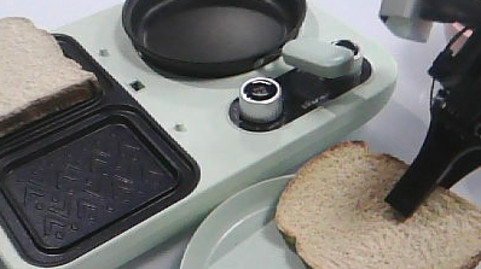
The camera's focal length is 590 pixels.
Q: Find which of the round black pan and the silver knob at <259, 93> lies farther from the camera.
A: round black pan
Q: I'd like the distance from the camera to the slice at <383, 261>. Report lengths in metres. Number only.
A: 0.405
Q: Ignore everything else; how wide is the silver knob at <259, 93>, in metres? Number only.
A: 0.033
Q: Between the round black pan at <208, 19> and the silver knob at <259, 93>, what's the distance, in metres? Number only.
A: 0.150
